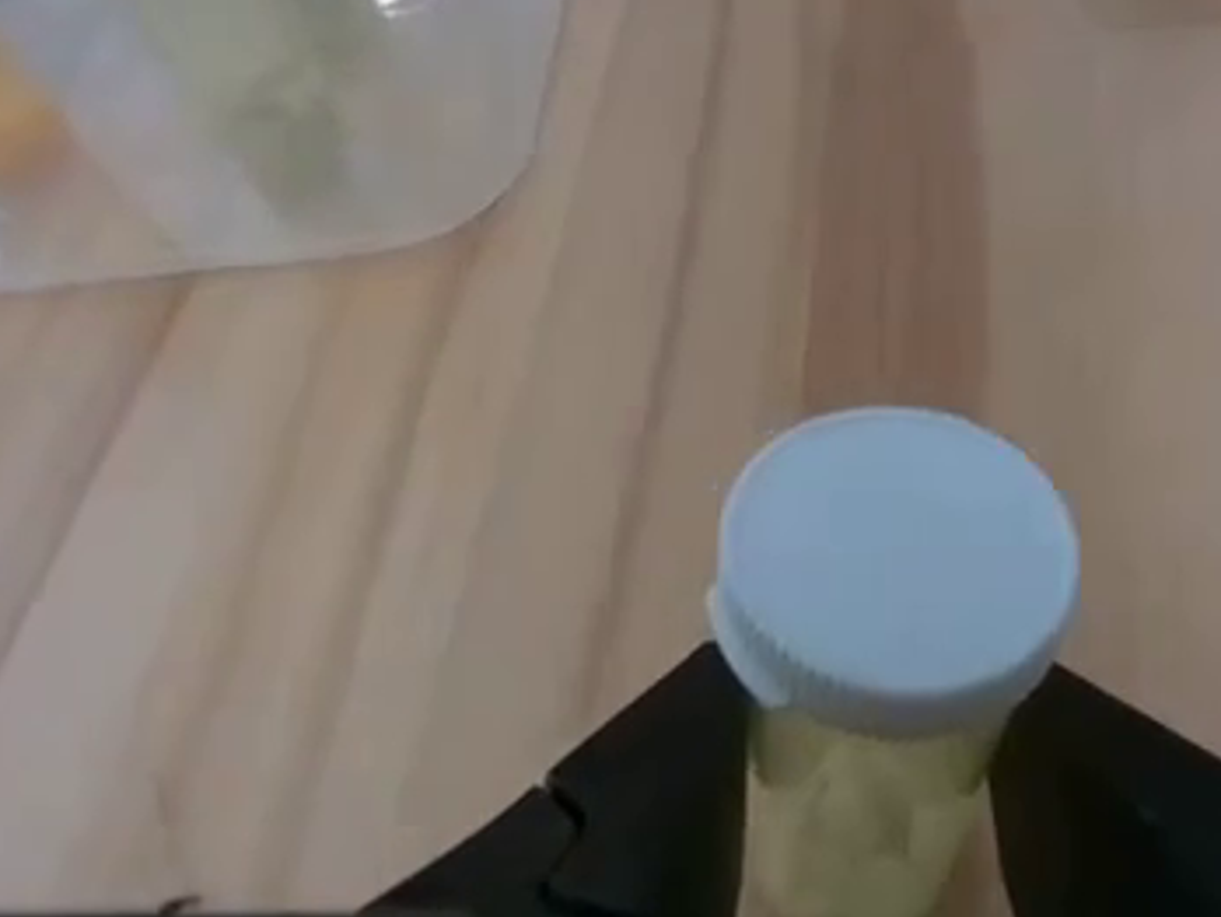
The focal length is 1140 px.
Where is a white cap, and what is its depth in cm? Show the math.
Location: (893, 593)
Opposite edges: (721, 547), (1074, 597)
Size in the image = √((1074 - 721)² + (597 - 547)²) = 357 px
Real size ≈ 2.7 cm
Distance from the camera = focal length · real size / size in the image = 1140 · 2.7 / 357 = 8.6 cm
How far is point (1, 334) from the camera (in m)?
0.211
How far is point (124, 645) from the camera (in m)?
0.170
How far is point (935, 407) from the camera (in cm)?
16.8
